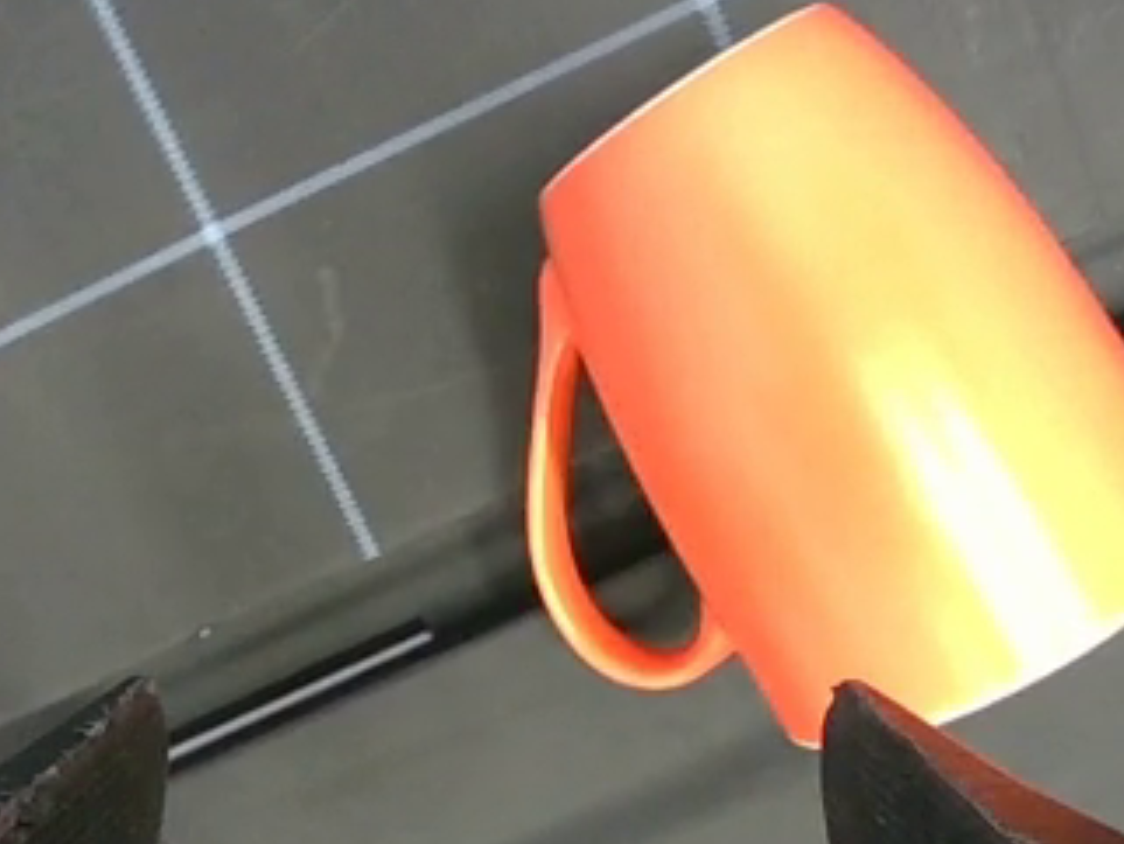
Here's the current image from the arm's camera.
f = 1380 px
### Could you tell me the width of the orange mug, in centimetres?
11.4 cm

